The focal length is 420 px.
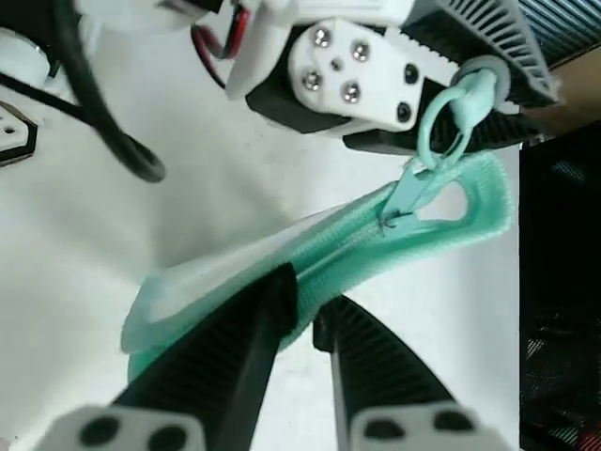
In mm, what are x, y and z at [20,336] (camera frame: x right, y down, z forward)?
(-163, 63, 239)

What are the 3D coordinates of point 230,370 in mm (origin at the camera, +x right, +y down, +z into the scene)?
(-17, 32, 92)

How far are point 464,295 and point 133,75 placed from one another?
0.31m

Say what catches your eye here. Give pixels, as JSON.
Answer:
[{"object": "pouch", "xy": [236, 272]}, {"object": "pull ring", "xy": [446, 116]}]

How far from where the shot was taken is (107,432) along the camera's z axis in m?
0.07

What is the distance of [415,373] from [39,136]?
24.0cm

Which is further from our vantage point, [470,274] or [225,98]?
[470,274]

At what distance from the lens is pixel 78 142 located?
9.63 inches

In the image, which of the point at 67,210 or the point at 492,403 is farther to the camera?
the point at 492,403

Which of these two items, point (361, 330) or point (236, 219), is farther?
point (236, 219)

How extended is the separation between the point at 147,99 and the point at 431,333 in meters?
0.28

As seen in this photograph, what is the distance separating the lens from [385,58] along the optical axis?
0.408 feet

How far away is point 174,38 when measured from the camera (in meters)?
0.26

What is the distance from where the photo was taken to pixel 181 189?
27.0 cm

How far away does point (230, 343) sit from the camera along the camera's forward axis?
101 millimetres

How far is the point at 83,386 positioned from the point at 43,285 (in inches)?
2.59

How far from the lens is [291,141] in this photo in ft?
0.99

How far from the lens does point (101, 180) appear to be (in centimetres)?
25.1
